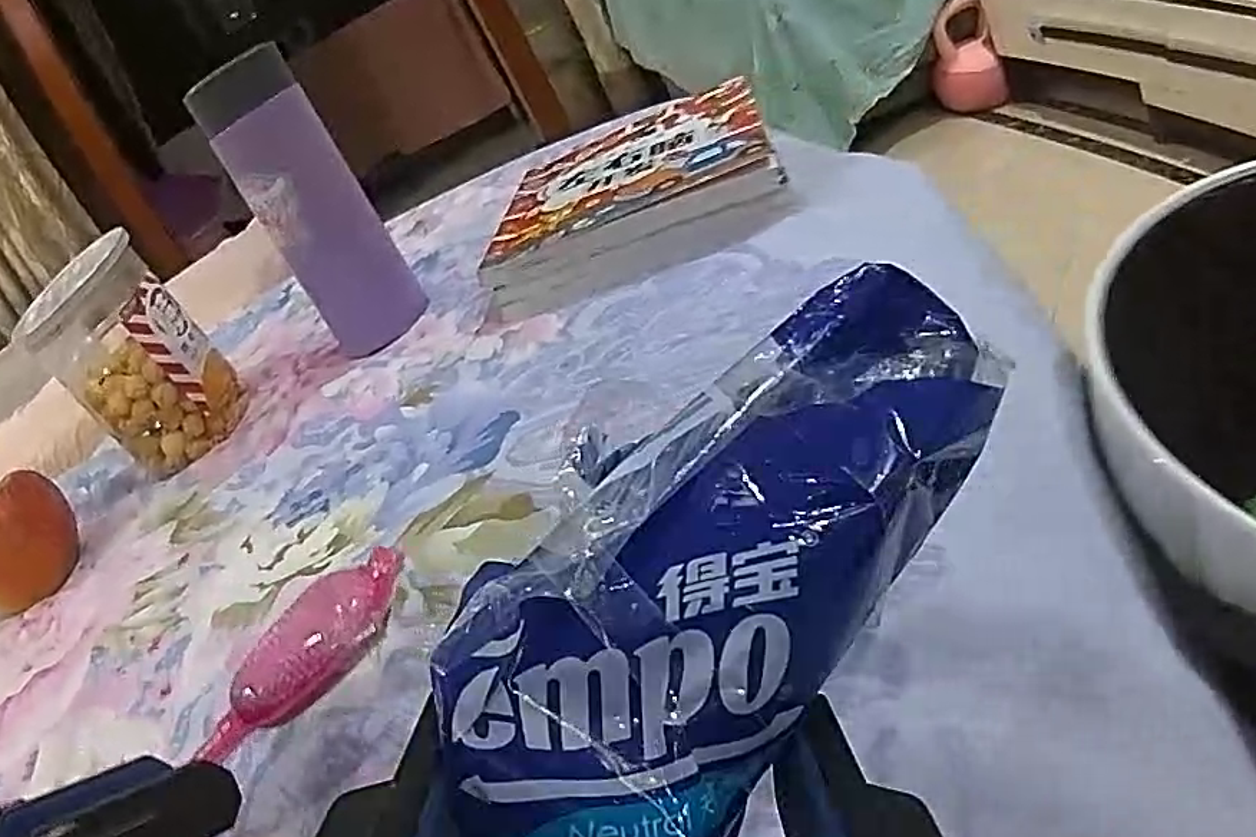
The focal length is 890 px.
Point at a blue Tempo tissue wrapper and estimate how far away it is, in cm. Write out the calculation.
Location: (621, 682)
Edges: (572, 517), (829, 673)
Size in the image = sqrt((829 - 572)**2 + (673 - 517)**2) = 301 px
True size ~ 3.6 cm
Distance = focal length * true size / size in the image = 890 * 3.6 / 301 = 10.6 cm
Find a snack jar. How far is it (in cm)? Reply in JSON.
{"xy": [103, 327], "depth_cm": 46.9}
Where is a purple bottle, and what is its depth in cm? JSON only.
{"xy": [263, 126], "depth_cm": 43.6}
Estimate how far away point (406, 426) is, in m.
0.405
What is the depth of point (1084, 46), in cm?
133.9
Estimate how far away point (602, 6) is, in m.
2.359
